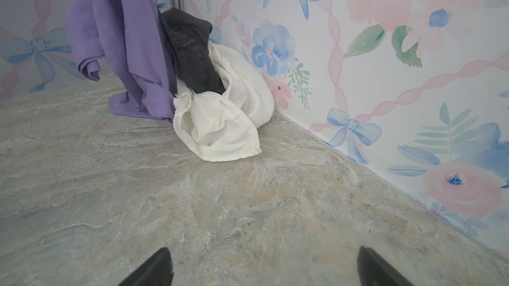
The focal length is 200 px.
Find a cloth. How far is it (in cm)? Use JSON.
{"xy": [112, 12], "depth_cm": 32.8}
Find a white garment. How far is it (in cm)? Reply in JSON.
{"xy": [217, 121], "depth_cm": 43.6}
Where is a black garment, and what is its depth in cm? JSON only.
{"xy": [188, 30], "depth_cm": 41.4}
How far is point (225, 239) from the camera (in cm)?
34.6
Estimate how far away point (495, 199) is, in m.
0.424
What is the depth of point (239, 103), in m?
0.491
